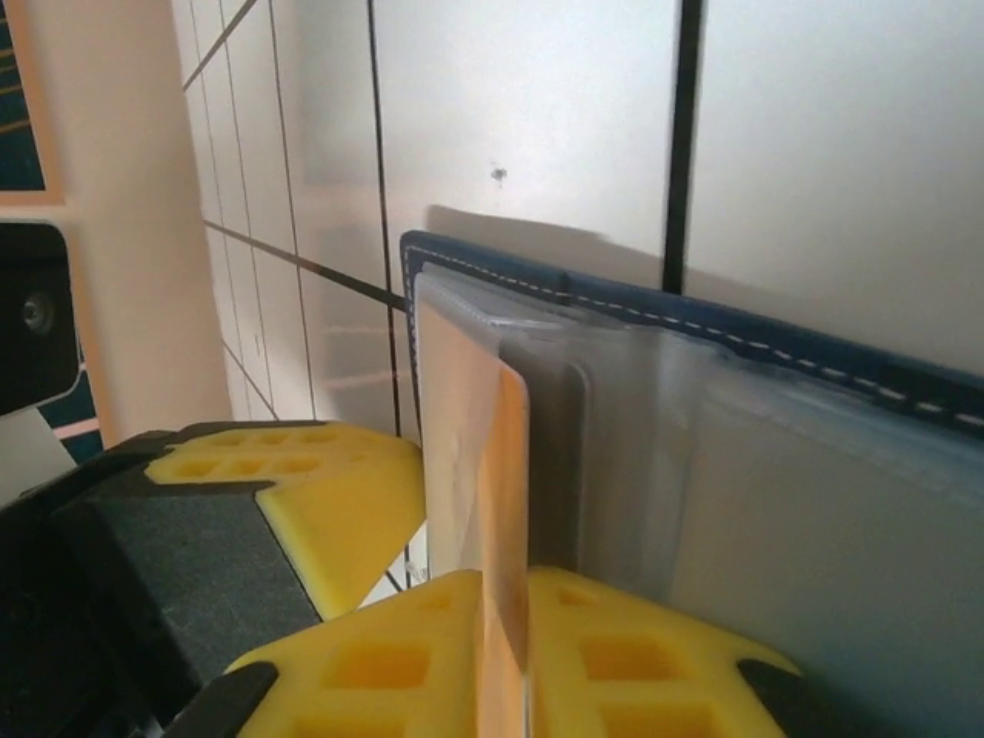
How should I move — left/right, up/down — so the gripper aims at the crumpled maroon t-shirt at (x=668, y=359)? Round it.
crumpled maroon t-shirt not visible
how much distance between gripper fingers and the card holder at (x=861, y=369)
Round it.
6 cm
